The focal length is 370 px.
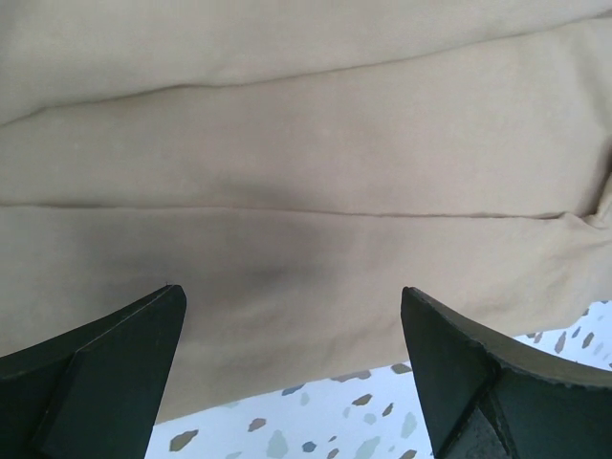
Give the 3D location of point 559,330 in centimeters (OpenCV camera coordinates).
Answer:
(19.9, 7.9, 29.7)

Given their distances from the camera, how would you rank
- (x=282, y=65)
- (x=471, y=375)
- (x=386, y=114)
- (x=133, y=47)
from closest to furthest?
(x=471, y=375) → (x=133, y=47) → (x=282, y=65) → (x=386, y=114)

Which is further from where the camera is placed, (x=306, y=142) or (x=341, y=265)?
(x=341, y=265)

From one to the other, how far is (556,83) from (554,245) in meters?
0.10

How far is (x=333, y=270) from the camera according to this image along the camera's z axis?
189mm

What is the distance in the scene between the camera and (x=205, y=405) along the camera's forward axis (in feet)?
0.60

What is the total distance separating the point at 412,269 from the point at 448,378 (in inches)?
4.50

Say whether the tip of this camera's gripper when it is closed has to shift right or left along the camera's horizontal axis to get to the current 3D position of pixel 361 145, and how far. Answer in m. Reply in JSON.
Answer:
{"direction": "right", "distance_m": 0.032}

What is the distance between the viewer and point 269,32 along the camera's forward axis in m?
0.14

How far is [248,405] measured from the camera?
0.636 ft

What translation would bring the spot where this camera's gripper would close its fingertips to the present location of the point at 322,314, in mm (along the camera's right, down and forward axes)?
(14, 18, 46)

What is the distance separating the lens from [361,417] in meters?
0.23

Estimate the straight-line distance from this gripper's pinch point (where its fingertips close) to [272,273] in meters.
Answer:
0.03

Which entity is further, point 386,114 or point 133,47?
point 386,114

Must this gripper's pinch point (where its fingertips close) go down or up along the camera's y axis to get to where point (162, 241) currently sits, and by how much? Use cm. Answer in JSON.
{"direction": "up", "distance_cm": 2.1}

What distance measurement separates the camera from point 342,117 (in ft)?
0.55

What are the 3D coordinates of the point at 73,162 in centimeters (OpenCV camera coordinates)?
(-8.5, -2.5, 13.1)

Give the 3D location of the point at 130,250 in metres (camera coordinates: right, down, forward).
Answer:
(-0.072, 0.007, 0.148)

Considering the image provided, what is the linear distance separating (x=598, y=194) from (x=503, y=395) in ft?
0.85

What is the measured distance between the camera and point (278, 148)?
0.526 feet

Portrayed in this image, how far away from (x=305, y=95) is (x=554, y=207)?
0.19 m

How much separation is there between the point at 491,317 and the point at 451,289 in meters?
0.05

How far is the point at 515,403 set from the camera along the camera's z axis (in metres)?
0.07

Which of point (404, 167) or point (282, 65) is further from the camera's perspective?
point (404, 167)

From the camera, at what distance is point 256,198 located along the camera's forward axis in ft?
0.53

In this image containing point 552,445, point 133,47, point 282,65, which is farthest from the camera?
point 282,65

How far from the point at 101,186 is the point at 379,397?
0.638 ft
